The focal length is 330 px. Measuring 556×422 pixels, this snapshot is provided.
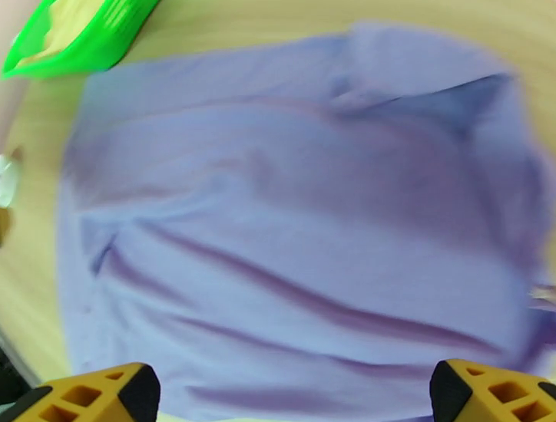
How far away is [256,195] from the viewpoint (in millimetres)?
266

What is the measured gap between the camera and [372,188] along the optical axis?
241 millimetres

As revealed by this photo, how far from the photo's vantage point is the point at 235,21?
31.9cm

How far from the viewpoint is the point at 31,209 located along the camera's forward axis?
37.0cm

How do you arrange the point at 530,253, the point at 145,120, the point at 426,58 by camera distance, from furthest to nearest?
the point at 145,120 > the point at 426,58 > the point at 530,253

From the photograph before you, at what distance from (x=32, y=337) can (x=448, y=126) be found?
56.7 cm

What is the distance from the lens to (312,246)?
0.805 feet

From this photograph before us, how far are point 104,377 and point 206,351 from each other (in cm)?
19.3

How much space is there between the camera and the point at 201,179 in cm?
28.5

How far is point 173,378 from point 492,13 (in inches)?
19.72

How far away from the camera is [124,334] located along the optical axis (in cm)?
27.9

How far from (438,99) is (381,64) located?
0.061m

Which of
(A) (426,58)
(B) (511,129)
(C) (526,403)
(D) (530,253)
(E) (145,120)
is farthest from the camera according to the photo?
(E) (145,120)

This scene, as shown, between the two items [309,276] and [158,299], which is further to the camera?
[158,299]

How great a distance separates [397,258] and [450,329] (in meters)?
0.070

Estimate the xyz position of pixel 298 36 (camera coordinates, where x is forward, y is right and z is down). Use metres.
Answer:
(0.290, 0.019, -0.176)

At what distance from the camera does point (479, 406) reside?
0.185ft

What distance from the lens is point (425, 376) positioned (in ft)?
0.658

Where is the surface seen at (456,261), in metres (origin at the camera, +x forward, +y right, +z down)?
(0.212, 0.133, 0.036)

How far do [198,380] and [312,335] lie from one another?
4.42 inches

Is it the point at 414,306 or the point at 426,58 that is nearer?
the point at 414,306

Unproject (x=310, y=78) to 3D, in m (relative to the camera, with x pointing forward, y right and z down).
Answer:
(0.275, 0.029, -0.120)

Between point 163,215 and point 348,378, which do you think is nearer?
point 348,378
